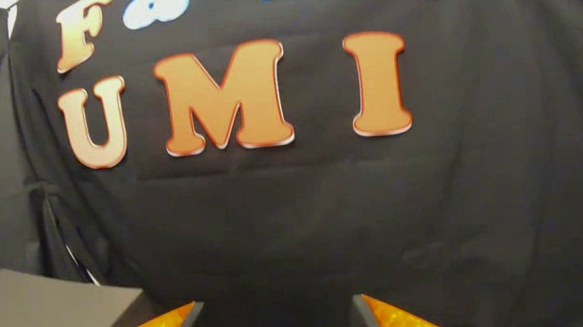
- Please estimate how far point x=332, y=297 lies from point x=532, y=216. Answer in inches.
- 31.8 inches
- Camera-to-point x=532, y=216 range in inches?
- 32.4 inches
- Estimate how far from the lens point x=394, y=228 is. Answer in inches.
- 34.2 inches
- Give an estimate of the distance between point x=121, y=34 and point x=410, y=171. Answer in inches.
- 41.3 inches
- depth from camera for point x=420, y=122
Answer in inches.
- 32.2 inches
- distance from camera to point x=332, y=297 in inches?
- 36.1 inches
